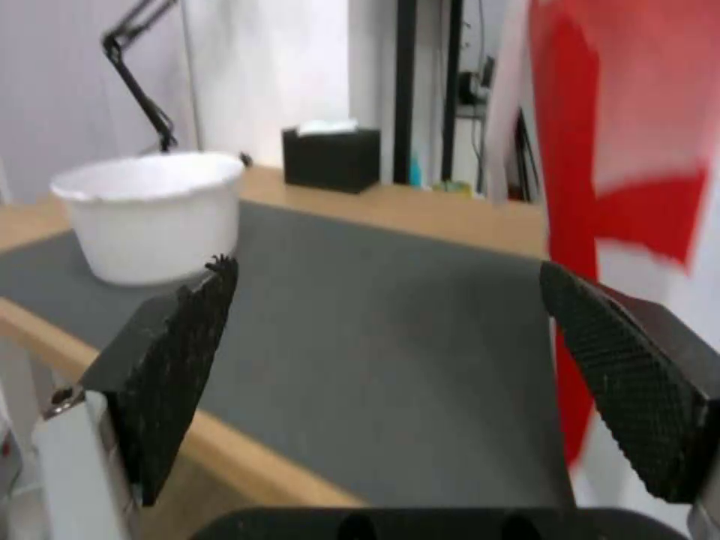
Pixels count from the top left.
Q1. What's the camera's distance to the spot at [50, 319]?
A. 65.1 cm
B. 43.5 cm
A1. B.

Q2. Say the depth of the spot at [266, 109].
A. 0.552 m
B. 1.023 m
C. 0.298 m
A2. B.

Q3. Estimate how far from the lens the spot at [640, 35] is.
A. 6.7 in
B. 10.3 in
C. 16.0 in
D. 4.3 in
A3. A.

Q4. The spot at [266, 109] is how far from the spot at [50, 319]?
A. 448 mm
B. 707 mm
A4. B.

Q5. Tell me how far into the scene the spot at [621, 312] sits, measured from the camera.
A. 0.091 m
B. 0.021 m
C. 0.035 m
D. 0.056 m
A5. A.

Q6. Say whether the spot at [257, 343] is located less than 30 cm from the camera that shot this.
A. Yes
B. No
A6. B.

